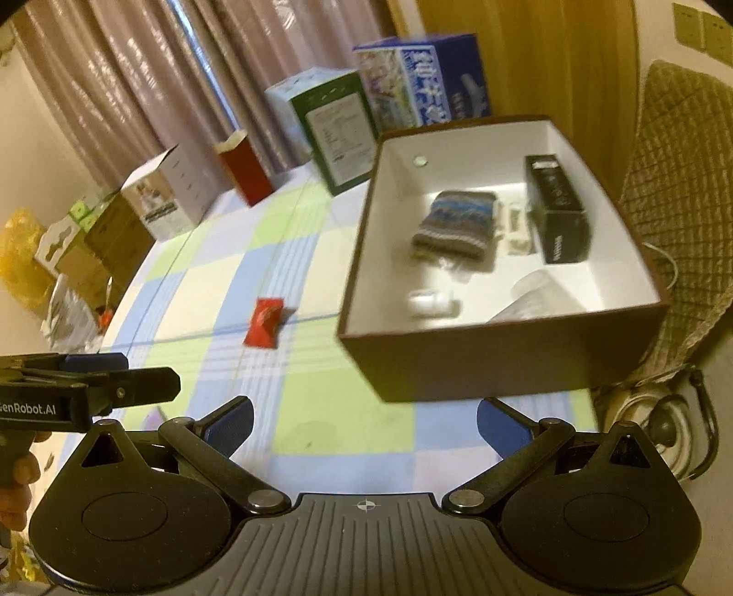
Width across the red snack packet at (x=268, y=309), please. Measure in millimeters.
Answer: It measures about 37 millimeters.
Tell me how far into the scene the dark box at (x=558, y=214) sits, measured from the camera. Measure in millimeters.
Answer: 297 millimeters, roughly.
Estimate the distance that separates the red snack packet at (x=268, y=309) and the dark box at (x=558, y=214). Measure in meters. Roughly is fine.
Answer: Around 0.35 meters.
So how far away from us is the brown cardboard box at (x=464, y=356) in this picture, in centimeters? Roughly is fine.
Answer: It's roughly 24 centimeters from the lens.
